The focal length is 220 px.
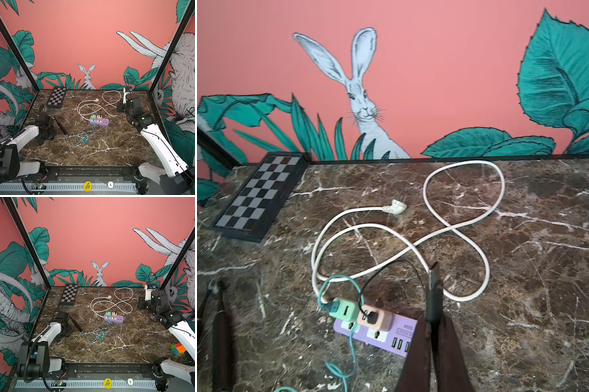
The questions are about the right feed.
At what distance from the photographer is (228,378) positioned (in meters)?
0.416

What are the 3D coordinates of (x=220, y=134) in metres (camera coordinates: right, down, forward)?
(-0.498, -0.168, 0.754)

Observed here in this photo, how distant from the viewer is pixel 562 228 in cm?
37.6

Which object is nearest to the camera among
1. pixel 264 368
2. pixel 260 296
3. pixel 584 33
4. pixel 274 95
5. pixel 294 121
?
pixel 584 33

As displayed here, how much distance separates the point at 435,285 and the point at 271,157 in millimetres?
745

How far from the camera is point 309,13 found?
435 millimetres

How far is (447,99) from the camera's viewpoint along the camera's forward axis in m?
0.482

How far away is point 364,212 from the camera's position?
548 mm

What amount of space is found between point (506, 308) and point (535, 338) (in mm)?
55

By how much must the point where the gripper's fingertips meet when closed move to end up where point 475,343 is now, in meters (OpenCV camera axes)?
(0.115, 0.167, 0.236)

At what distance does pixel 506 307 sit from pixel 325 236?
1.335ft

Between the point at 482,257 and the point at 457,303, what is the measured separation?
9.1cm

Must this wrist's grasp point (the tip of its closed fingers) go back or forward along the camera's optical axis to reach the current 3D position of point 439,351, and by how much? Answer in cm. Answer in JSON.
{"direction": "back", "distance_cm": 1.9}

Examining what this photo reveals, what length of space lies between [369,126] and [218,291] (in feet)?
1.559

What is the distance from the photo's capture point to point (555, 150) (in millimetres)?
492

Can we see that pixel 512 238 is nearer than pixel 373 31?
Yes

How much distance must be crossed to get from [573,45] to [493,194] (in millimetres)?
287

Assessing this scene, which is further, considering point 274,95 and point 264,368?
point 274,95

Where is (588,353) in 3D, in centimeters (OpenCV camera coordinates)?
(28.7, 21.6, 27.1)

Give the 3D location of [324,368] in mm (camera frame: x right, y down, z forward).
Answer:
(-110, 268, 386)

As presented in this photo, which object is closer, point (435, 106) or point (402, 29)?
point (402, 29)

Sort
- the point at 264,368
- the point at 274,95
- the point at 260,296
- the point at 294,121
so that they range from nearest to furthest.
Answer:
the point at 264,368 < the point at 260,296 < the point at 274,95 < the point at 294,121

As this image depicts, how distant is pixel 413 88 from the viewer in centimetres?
48.6

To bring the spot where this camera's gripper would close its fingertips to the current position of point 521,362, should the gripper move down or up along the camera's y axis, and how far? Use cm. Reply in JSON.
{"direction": "down", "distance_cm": 18.1}

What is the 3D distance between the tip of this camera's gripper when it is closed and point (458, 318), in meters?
0.314

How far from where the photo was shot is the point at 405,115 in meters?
0.543

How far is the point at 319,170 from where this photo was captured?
683mm
